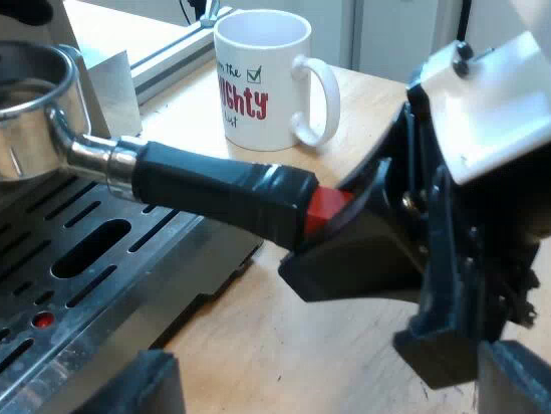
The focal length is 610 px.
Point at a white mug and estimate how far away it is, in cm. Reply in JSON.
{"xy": [273, 85], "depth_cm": 50.0}
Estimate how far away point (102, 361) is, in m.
0.313
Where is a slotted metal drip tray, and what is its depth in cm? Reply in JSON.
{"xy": [70, 245], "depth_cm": 35.7}
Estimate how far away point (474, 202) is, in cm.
18.0
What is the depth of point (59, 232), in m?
0.365
